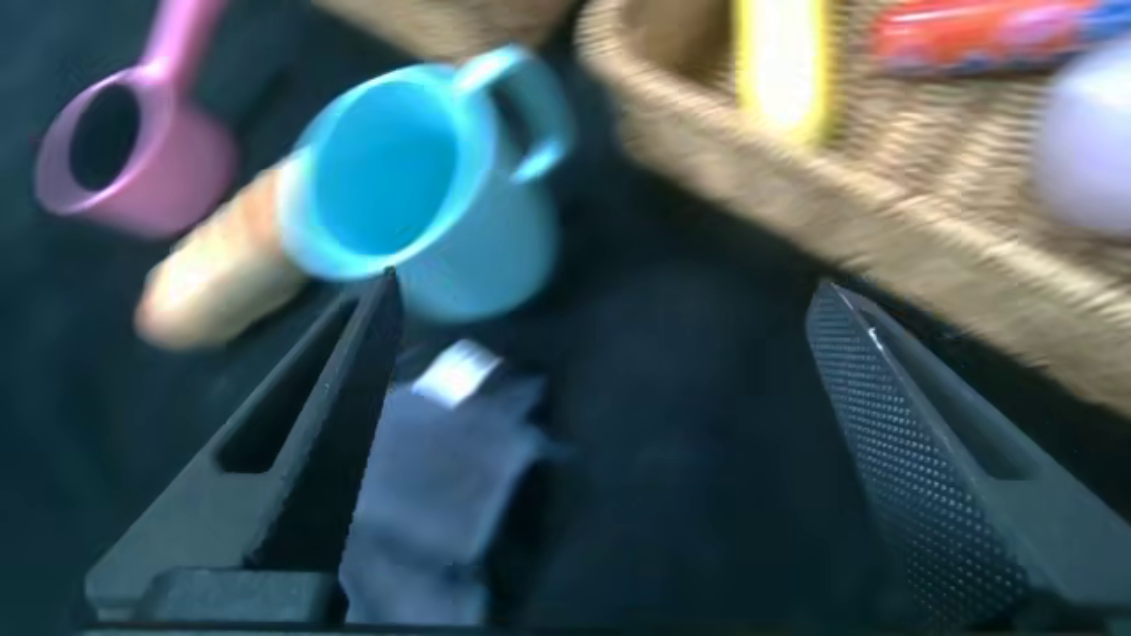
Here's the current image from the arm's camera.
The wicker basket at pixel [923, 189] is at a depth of 22.3 centimetres.
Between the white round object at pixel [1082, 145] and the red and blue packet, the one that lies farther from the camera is the red and blue packet.
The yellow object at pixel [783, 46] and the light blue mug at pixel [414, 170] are 15.6 centimetres apart.
